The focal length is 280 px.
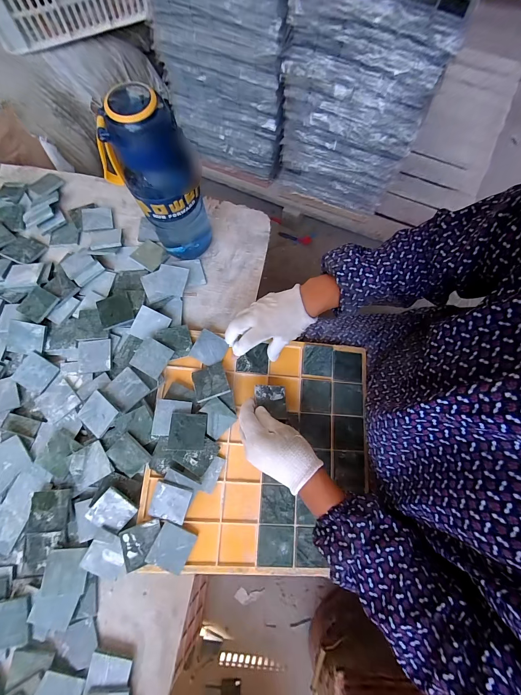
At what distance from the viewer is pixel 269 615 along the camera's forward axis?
776 mm

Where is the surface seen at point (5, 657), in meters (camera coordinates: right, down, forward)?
(-0.311, 0.378, 0.343)

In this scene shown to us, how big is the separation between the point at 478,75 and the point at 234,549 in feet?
6.308

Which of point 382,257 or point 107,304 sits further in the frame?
point 107,304

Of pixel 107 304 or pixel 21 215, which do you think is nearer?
pixel 107 304

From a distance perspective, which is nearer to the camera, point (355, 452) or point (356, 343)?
point (355, 452)

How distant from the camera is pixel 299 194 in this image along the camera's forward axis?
973 mm

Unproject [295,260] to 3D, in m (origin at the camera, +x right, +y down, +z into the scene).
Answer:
(0.132, -0.328, 1.063)

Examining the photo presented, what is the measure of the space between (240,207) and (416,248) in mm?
306

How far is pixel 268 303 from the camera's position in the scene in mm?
392

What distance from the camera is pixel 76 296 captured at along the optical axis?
0.451 metres

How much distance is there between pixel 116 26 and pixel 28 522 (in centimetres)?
113.9

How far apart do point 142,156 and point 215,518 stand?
0.462 metres

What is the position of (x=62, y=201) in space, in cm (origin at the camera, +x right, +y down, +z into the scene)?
(-36.5, -26.8, 51.7)

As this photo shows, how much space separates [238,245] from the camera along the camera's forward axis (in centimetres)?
49.5

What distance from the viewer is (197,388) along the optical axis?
1.352 ft

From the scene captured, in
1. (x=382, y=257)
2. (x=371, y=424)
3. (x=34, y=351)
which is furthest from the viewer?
(x=34, y=351)

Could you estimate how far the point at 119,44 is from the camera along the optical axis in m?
0.774

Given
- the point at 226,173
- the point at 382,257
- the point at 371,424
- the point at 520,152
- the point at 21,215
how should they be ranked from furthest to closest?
the point at 520,152
the point at 226,173
the point at 21,215
the point at 382,257
the point at 371,424

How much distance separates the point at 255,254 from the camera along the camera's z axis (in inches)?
19.32

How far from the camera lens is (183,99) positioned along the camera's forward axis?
82.6cm

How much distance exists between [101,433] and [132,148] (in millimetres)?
351

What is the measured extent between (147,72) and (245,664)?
1.708m
